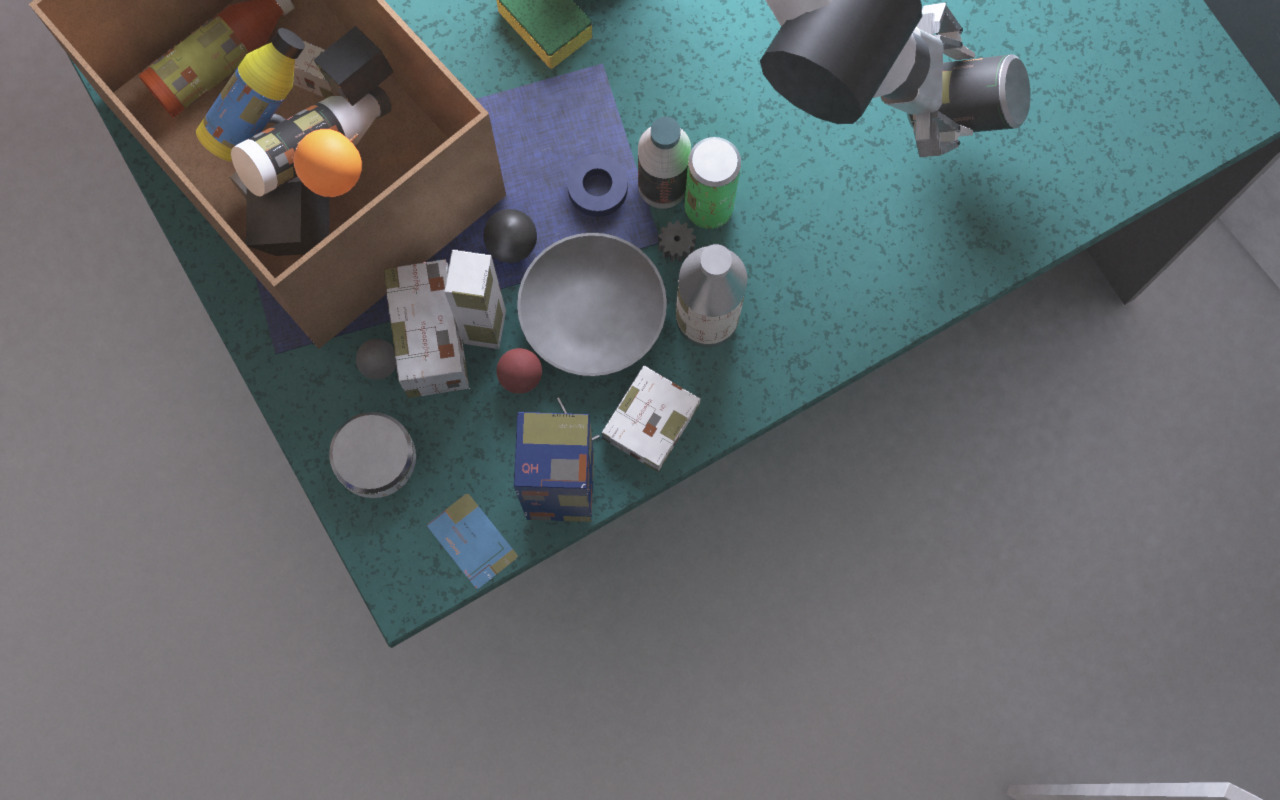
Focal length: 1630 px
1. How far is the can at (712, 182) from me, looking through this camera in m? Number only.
1.63
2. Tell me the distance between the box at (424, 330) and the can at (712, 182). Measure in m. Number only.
0.33
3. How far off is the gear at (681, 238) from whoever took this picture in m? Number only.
1.73
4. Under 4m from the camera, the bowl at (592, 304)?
yes
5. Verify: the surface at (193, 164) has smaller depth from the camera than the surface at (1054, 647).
yes
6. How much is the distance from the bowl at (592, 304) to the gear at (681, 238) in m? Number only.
0.12
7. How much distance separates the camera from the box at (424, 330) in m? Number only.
1.65
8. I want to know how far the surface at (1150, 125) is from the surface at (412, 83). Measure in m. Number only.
0.80
